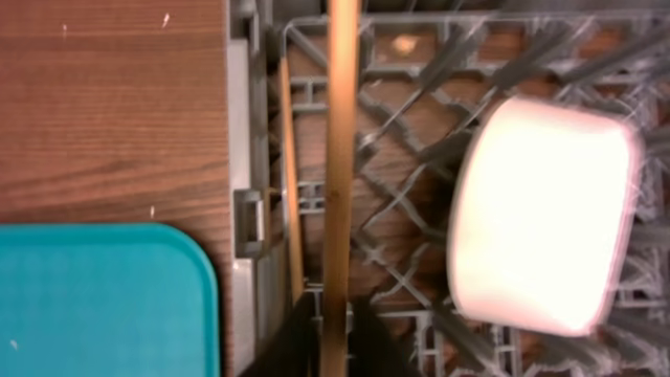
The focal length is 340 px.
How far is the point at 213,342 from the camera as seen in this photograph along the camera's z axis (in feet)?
0.755

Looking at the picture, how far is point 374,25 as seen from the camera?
24.1 cm

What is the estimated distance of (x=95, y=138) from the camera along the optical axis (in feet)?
0.824

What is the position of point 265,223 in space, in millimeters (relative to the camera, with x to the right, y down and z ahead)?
(-32, 18, 164)

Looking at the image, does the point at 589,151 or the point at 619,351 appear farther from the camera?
the point at 619,351

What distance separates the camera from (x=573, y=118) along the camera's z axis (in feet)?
0.466

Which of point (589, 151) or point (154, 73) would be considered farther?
point (154, 73)

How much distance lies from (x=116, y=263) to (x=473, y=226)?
24.1cm

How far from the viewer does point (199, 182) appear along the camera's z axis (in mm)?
251

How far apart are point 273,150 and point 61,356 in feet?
0.700

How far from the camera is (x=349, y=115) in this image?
0.086m

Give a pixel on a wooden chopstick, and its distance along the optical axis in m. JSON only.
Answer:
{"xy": [339, 157], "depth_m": 0.088}

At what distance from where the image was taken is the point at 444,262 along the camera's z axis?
237 millimetres

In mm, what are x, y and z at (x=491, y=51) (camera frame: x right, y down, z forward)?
(117, -99, 247)

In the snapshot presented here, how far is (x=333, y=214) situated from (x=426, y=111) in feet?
0.598

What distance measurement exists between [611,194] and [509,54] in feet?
0.506

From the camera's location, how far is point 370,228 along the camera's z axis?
0.243 m

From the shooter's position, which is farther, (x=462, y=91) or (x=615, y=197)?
(x=462, y=91)
